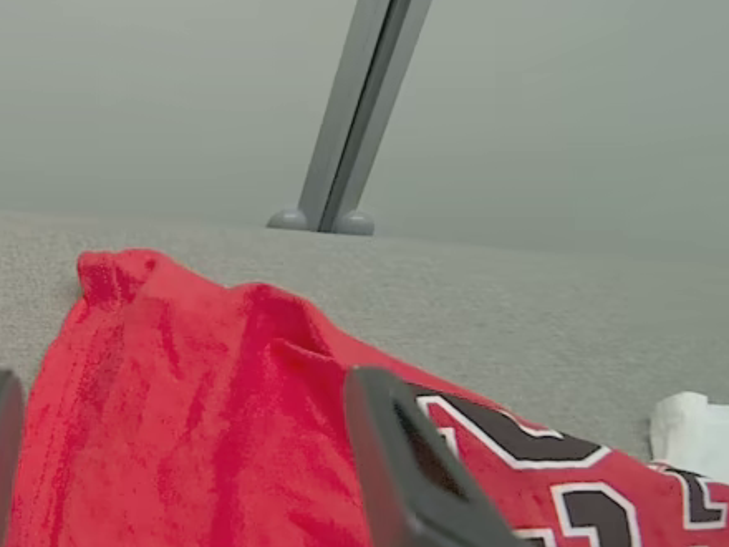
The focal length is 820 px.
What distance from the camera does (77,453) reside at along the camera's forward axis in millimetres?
242

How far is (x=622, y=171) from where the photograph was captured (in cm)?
88.0

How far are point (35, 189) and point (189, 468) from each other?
1.607ft

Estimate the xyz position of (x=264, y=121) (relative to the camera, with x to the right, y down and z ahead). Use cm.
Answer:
(-8.6, -13.0, 70.8)

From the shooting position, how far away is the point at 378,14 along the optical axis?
0.699 meters

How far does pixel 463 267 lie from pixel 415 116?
0.324 meters

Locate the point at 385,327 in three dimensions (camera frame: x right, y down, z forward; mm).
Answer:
(9, 26, 388)

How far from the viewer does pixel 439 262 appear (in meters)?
0.481

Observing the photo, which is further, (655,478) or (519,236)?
(519,236)

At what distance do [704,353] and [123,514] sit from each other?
0.331 m

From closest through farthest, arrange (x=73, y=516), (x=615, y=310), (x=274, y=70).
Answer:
(x=73, y=516)
(x=615, y=310)
(x=274, y=70)

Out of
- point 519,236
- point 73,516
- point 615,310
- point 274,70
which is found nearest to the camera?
point 73,516

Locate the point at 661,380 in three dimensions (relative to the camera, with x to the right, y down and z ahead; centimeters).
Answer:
(13.7, 5.1, 41.7)

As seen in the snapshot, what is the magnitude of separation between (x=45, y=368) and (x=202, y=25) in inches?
16.92

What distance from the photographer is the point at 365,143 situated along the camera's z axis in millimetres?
770

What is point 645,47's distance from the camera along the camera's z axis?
31.57 inches

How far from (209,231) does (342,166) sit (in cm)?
35.9

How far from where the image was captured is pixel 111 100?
2.120 ft

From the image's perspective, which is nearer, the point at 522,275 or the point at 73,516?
the point at 73,516

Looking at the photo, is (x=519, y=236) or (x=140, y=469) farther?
(x=519, y=236)

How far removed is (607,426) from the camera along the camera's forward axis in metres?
0.366

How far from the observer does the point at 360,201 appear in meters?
0.808

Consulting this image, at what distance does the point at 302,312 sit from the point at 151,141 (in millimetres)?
424
